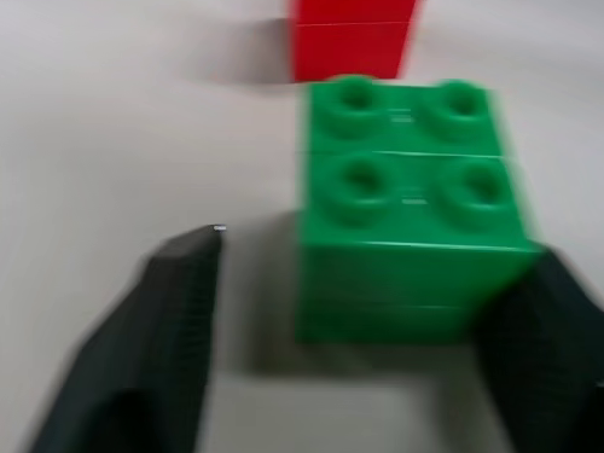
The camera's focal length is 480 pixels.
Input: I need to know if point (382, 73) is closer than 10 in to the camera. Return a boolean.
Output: true
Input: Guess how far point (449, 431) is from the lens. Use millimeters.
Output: 82 mm
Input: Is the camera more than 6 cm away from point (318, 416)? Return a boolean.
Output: true
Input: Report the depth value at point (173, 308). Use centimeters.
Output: 7.3 cm
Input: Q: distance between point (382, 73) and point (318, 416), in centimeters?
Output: 8.8 cm
